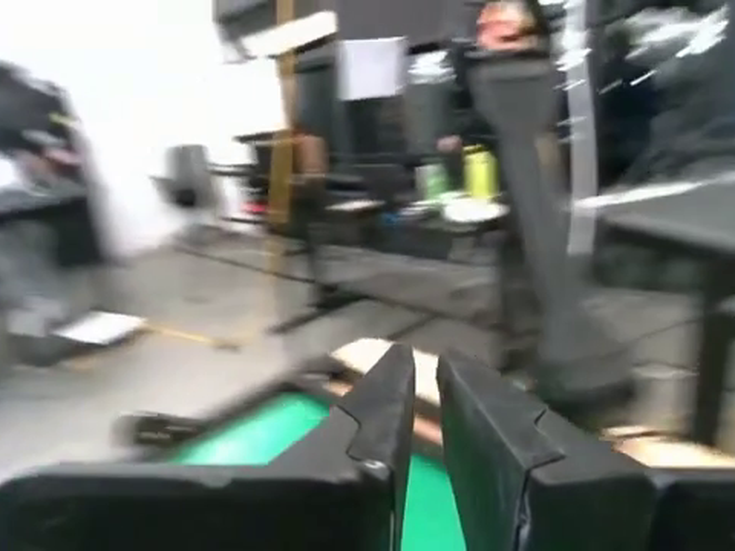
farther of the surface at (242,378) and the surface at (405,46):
the surface at (405,46)
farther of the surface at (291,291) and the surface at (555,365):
the surface at (291,291)
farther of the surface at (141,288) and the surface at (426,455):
the surface at (141,288)
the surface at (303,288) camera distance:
376 centimeters
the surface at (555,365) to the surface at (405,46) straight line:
324 centimeters
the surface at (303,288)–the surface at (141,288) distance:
140 centimeters
